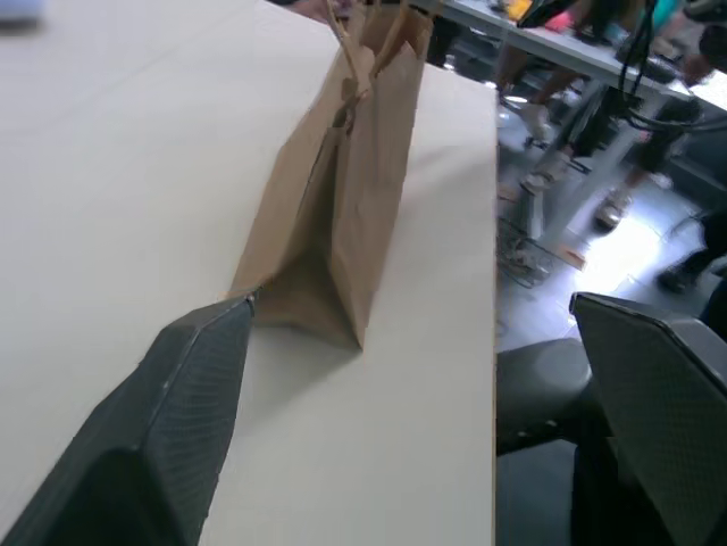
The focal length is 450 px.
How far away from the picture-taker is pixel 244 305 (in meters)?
0.09

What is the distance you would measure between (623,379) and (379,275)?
0.23 meters

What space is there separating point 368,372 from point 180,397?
0.20 metres

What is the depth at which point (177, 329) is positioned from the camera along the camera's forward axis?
0.243 ft

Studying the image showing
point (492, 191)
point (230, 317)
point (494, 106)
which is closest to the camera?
point (230, 317)

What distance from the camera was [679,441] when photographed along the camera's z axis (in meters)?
0.07

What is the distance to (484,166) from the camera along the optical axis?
18.99 inches

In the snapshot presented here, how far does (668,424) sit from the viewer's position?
0.07 meters

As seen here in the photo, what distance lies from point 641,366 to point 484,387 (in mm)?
205

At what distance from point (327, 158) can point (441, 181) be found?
0.858 feet

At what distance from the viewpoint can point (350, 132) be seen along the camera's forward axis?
18.9 cm

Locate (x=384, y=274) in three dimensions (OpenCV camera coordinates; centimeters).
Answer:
(1.5, 0.0, 31.4)

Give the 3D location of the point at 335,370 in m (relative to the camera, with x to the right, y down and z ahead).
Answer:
(-0.015, 0.052, 0.248)

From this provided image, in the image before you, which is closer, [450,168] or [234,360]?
[234,360]

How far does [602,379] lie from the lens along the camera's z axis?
89 mm

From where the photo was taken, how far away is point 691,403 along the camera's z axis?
65mm

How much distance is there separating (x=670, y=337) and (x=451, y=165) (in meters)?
0.41

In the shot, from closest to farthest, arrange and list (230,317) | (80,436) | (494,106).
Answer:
(80,436)
(230,317)
(494,106)

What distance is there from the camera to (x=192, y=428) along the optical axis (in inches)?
2.63

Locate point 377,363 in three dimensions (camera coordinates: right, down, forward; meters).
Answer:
(0.009, 0.051, 0.260)

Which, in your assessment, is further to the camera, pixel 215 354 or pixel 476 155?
pixel 476 155

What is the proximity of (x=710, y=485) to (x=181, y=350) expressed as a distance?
79 mm

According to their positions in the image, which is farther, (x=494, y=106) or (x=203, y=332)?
(x=494, y=106)
